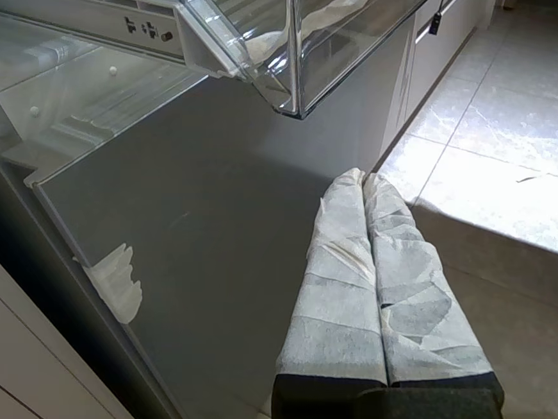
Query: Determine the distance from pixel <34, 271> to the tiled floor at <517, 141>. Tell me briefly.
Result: Roughly 1.716 m.
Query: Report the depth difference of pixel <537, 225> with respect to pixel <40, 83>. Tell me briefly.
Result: Just about 0.948 m.
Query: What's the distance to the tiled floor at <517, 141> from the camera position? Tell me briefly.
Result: About 1.595 m.
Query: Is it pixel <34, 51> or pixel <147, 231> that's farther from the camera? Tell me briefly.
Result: Pixel <147, 231> is farther.
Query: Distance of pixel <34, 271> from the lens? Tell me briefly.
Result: Close to 0.411 m.
